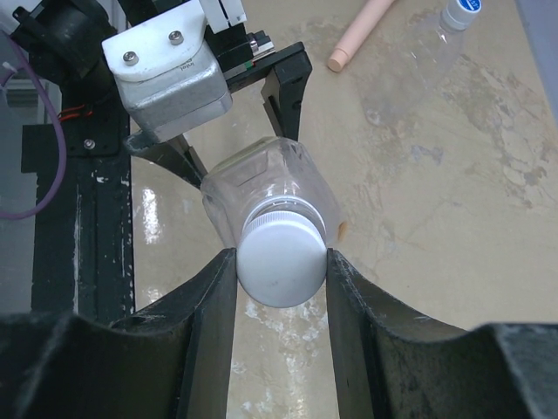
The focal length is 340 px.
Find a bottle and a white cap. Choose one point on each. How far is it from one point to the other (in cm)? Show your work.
Bottle: at (272, 209), depth ≈ 15.5 cm
White cap: at (282, 255), depth ≈ 13.8 cm
Gap in the image plane ≈ 1.9 cm
Depth gap = 15.5 − 13.8 = 1.7 cm
Total distance = √(gap in the image plane² + depth gap²) = √(1.9² + 1.7²) = 2.5 cm
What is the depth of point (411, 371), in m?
0.051
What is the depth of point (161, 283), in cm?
42.7
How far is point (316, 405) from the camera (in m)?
0.421
